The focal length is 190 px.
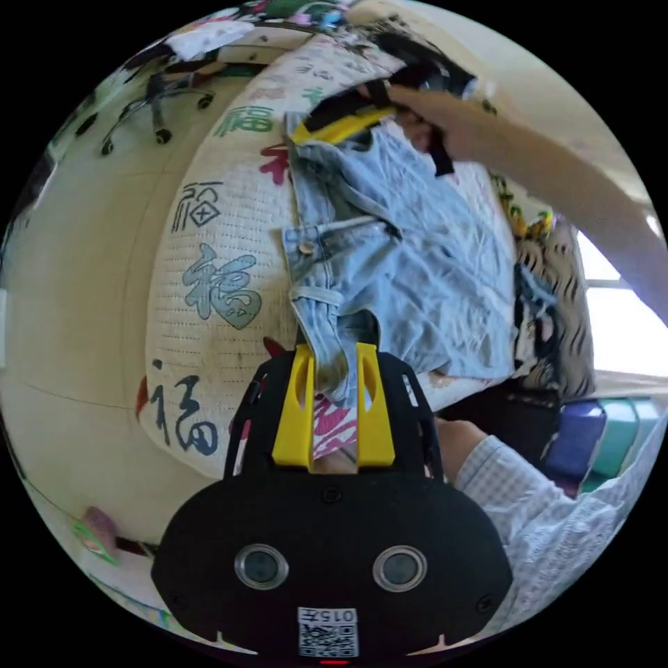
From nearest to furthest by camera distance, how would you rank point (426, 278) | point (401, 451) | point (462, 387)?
point (401, 451)
point (426, 278)
point (462, 387)

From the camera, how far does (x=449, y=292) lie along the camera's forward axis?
12.76 inches

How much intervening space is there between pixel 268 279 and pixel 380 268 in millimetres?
128

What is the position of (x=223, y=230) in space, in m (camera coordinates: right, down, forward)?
(-0.112, -0.106, 0.151)

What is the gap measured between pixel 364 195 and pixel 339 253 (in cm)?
10.2

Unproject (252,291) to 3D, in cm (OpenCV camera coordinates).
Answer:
(-8.1, -4.6, 16.9)

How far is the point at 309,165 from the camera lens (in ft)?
0.605

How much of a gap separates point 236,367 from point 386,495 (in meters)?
0.160

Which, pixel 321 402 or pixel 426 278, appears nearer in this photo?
pixel 321 402

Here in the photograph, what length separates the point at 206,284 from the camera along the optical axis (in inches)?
5.83

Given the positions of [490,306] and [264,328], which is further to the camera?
[490,306]

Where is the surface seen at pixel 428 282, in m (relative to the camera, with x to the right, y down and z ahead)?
(0.144, -0.092, 0.283)

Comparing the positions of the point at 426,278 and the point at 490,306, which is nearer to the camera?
the point at 426,278

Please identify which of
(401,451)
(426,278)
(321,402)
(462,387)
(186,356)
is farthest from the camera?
(462,387)

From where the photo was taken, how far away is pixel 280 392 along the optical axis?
0.278ft

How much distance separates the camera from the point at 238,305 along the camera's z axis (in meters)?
0.163

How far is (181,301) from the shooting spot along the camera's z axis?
142mm

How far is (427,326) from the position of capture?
27.8 centimetres

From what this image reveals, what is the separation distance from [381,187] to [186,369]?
1.112 feet

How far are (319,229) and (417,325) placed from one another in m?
0.181

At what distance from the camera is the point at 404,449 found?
0.062 metres

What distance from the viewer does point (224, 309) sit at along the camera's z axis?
0.514 feet
